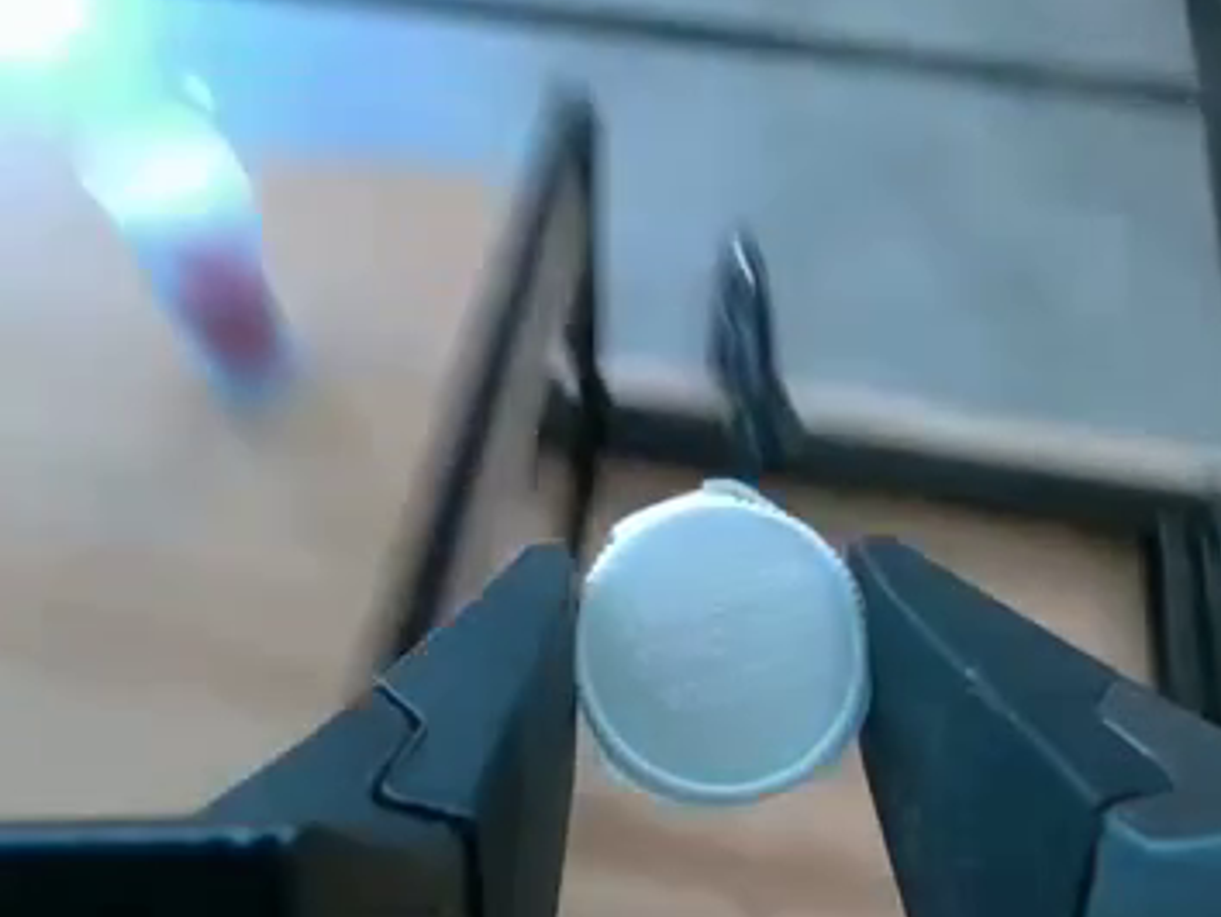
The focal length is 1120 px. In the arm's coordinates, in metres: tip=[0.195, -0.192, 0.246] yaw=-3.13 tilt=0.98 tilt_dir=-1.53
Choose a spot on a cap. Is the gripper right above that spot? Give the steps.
Cap: pixel (719, 605)
Going straight down, the gripper lands at: (721, 585)
Gap right in the image ~ -0.001 m
Gap up in the image ~ -0.007 m
Image right, in the arm's axes = (cos(yaw), sin(yaw)) = (cos(-3.13), sin(-3.13)) = (-1.000, -0.012)
Image up, in the arm's axes = (-sin(yaw), cos(yaw)) = (0.012, -1.000)
Move = gap right * image right + gap up * image up = -0.001 * (-1.000, -0.012) + (-0.007) * (0.012, -1.000) = (0.001, 0.007) m
Goal = tip + move = (0.195, -0.192) + (0.001, 0.007) = (0.196, -0.185) m
Length of the move = sqrt(0.001**2 + 0.007**2) = 0.007 m
Lined up (within 0.02 m)? 0.007 < 0.02, so yes
